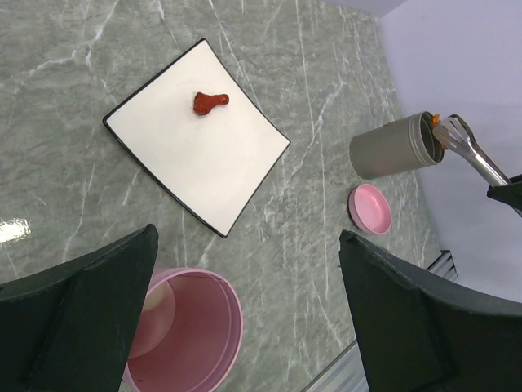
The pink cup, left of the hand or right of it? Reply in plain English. My answer: left.
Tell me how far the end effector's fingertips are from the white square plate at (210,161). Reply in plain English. Approximately 32.7 cm.
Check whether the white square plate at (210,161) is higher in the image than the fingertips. Yes.
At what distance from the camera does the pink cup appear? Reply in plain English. Approximately 31.4 cm.
